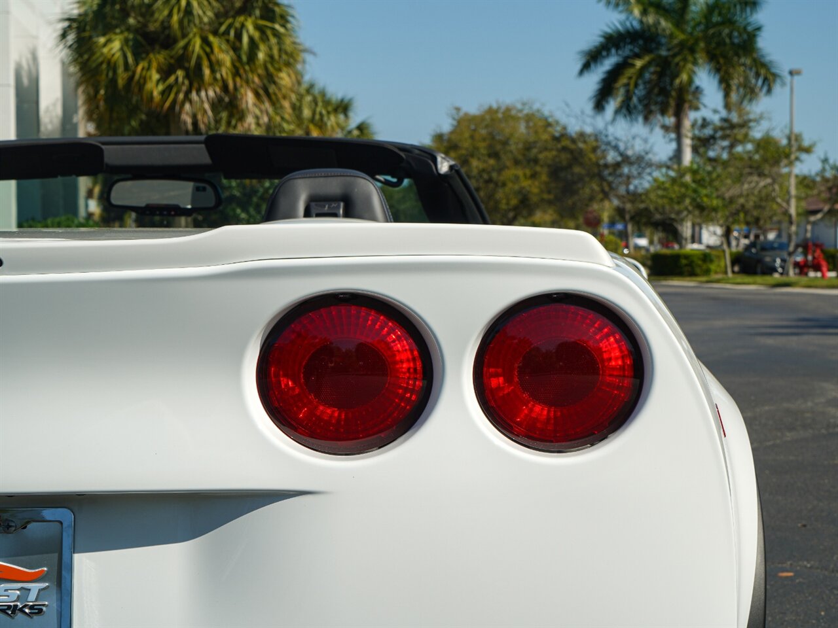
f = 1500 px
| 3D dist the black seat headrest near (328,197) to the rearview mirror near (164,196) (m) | 0.47 |
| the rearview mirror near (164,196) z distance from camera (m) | 3.37 |
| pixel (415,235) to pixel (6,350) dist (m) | 0.79 |
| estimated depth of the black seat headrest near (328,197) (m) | 3.10 |
